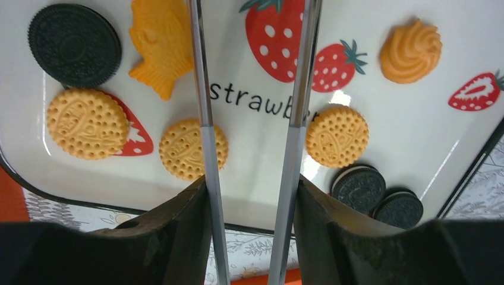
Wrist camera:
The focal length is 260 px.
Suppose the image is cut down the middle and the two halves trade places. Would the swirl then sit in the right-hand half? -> no
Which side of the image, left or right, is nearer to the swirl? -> right
